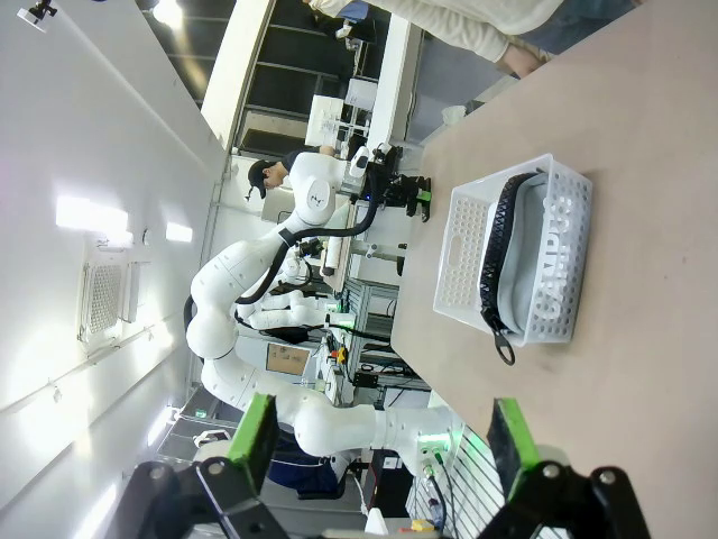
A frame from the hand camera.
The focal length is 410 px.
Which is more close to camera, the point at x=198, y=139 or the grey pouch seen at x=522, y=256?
The closer one is the grey pouch seen at x=522, y=256.
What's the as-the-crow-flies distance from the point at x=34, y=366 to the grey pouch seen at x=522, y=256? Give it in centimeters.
Around 245.0 cm, point to point.
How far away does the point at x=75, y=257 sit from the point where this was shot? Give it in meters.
2.087 m or so.
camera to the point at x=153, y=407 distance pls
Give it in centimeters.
Depth: 395.9 cm.
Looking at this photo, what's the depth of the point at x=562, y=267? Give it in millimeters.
414 mm.
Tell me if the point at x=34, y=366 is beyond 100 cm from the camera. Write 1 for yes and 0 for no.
1
